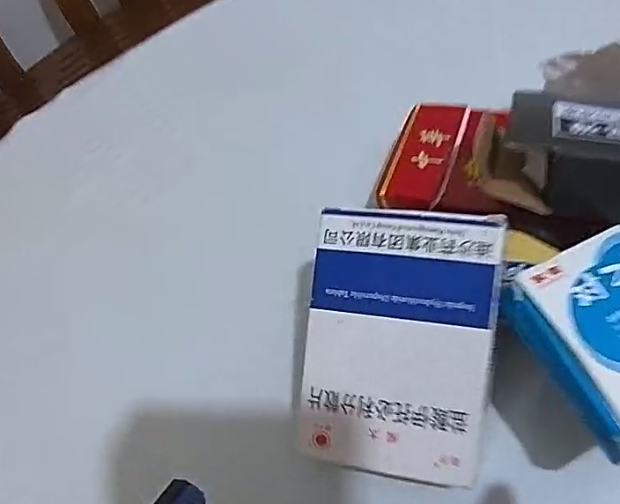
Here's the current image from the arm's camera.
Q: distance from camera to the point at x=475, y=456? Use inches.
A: 5.8in
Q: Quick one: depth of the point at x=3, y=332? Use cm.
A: 28.9cm
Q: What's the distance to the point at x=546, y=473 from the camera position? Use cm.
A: 15.8cm
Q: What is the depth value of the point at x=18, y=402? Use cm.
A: 25.7cm
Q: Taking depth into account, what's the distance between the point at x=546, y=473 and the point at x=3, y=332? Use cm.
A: 30.0cm
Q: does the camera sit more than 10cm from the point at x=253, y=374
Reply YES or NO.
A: YES
